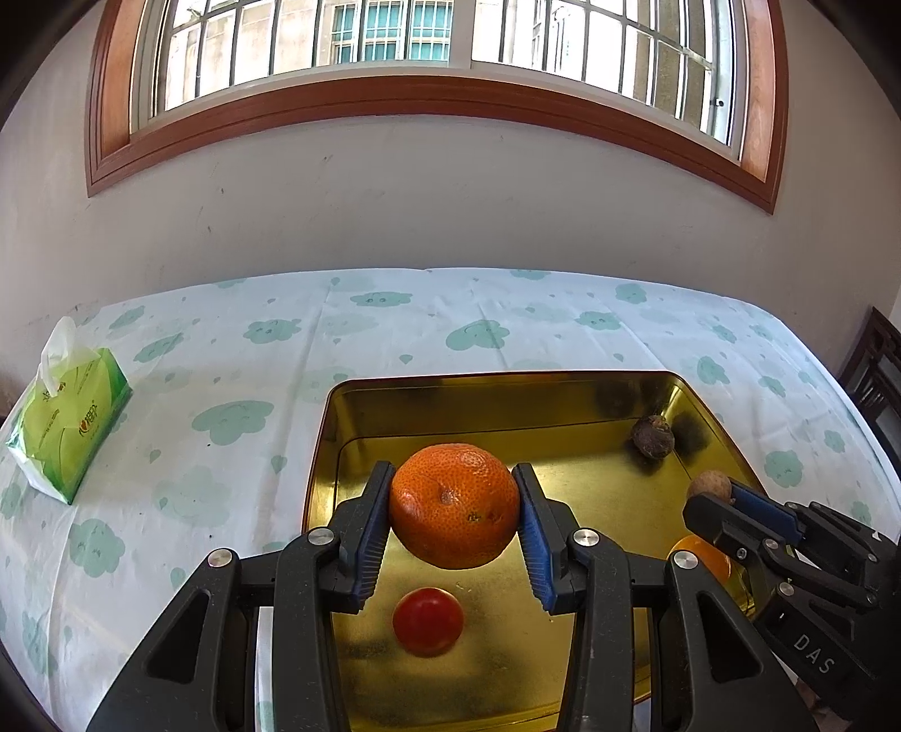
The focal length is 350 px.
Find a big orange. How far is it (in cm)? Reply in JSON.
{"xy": [452, 504], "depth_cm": 9.3}
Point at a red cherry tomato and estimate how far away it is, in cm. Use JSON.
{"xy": [428, 620], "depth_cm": 11.3}
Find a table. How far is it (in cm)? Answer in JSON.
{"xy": [393, 316], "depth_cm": 34.7}
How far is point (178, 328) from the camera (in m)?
0.313
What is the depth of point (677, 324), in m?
0.396
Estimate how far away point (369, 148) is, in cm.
43.1
